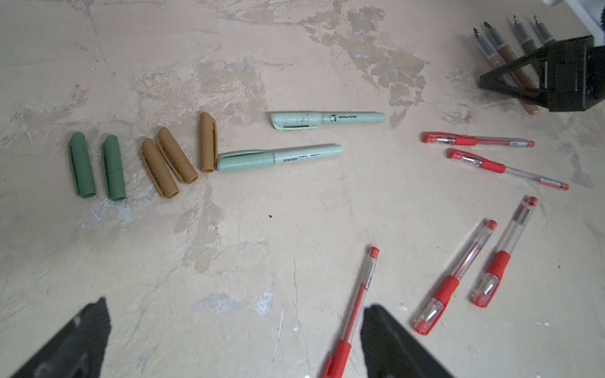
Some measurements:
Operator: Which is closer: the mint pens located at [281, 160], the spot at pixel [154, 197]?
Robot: The spot at pixel [154, 197].
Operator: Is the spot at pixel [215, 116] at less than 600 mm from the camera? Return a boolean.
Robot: True
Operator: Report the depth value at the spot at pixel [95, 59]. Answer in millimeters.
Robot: 280 mm.
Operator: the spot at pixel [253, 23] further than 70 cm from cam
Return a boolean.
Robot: False
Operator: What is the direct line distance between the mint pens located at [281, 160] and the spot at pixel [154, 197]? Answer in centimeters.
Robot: 12.9 cm.
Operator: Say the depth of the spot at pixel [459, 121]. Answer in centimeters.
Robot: 43.0 cm.
